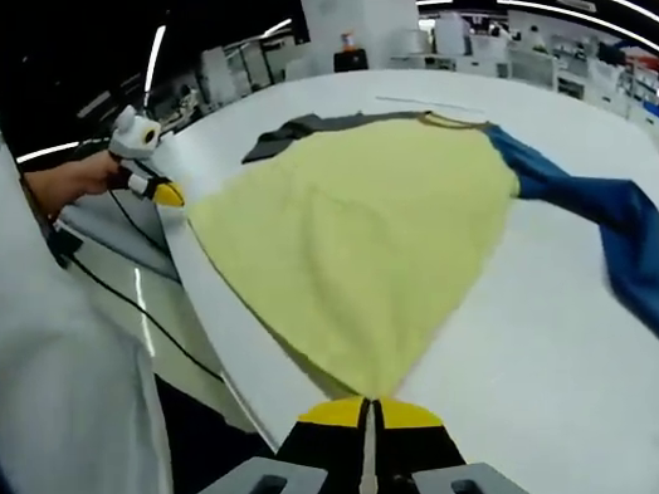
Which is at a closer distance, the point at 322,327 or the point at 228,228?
the point at 322,327

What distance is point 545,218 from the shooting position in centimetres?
18.1

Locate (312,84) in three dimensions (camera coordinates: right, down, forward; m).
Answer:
(-0.101, -0.770, 1.098)

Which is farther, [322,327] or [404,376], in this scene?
[322,327]

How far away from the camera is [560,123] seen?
34.6 cm

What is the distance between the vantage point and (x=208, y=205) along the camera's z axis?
368 mm

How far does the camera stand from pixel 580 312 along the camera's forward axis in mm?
111

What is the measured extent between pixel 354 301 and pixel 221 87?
644.6 cm

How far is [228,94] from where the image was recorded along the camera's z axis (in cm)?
501.3

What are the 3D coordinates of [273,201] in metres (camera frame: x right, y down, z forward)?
(-0.065, -0.053, 0.302)

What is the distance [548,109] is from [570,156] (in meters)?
0.306

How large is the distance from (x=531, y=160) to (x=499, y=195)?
11.0 centimetres

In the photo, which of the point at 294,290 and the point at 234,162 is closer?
the point at 294,290

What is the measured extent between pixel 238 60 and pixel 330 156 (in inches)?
241.84

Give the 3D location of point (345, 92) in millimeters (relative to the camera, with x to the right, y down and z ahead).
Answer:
(36, -496, 751)

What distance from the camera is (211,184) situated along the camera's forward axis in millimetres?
439

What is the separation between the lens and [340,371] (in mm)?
146

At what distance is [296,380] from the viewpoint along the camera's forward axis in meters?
0.151

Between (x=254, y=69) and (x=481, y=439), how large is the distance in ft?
20.693

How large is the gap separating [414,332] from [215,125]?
3.899 ft

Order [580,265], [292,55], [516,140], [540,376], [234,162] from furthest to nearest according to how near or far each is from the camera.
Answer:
[292,55] > [234,162] > [516,140] > [580,265] > [540,376]

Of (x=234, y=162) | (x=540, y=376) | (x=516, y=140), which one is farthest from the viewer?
(x=234, y=162)

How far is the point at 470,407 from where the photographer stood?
106mm
